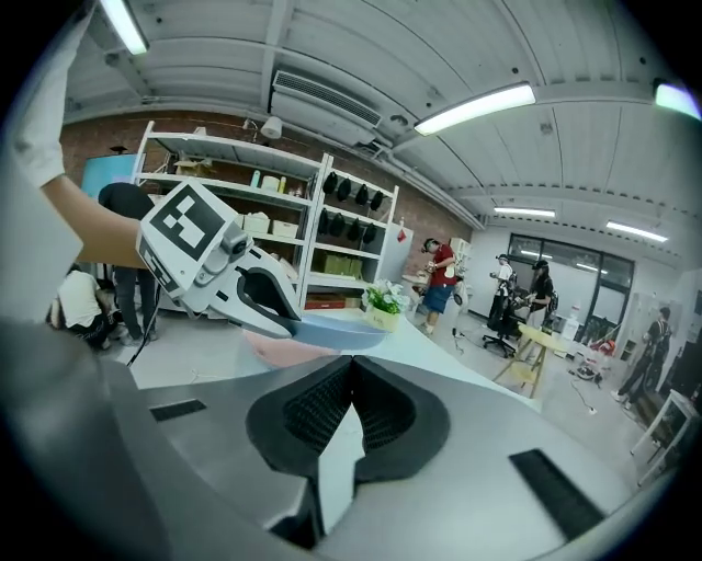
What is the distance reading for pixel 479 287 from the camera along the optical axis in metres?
4.18

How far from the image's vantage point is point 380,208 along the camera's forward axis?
108.68 inches

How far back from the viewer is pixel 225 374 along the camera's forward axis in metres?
1.00

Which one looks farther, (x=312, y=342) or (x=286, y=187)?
(x=286, y=187)

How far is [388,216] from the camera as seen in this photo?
217.2 centimetres

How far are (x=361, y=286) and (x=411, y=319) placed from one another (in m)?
1.43

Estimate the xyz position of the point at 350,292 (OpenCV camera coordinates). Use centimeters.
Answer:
(-0.9, 29.8, 268.7)

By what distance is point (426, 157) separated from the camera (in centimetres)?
248.6

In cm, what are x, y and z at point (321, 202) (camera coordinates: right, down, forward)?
(-31.6, -78.0, 172.0)

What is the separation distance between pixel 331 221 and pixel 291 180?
37.81 inches

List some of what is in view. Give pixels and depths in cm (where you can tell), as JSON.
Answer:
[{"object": "pink plate", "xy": [280, 348], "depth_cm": 38.8}, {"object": "blue plate", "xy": [329, 329]}]

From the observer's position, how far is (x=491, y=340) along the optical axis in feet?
7.92

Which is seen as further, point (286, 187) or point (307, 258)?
point (286, 187)

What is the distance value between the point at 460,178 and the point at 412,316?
9.755 feet

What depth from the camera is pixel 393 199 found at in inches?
82.67

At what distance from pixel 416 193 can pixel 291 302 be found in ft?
12.16

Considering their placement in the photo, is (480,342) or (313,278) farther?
(480,342)

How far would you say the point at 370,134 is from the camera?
1.81 meters
